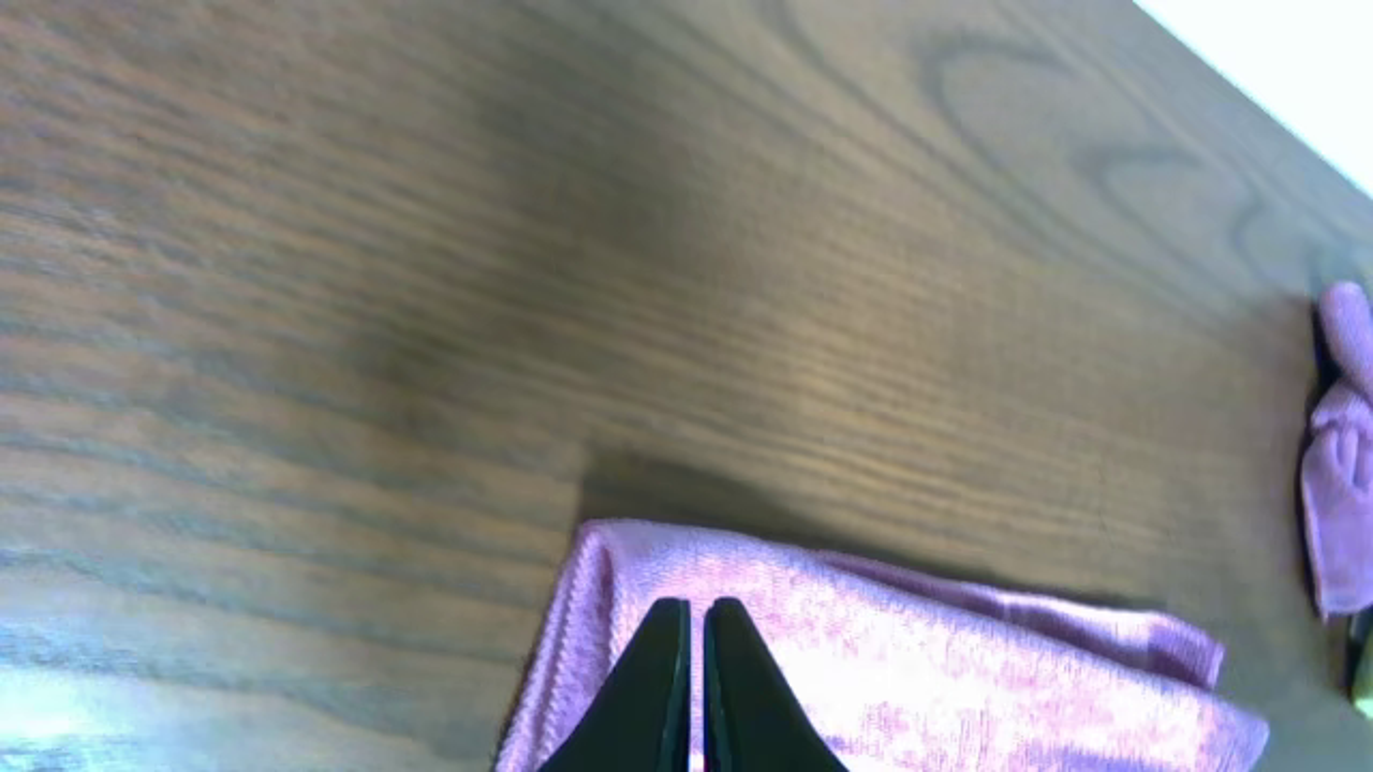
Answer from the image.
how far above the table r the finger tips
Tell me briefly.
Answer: The tips are 9.3 cm up.
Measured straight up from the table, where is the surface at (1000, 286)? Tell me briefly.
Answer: It's 0.0 cm up.
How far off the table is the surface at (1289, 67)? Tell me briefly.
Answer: It's 1.5 cm up.
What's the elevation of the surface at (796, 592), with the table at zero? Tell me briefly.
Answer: It's 1.8 cm up.
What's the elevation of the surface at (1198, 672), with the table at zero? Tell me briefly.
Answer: Its height is 1.5 cm.
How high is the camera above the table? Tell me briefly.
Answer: It's 17.9 cm up.
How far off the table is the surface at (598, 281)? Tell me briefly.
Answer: Its height is 0.0 cm.
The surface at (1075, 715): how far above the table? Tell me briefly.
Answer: Its height is 1.7 cm.
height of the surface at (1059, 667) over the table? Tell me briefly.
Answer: It's 2.1 cm up.
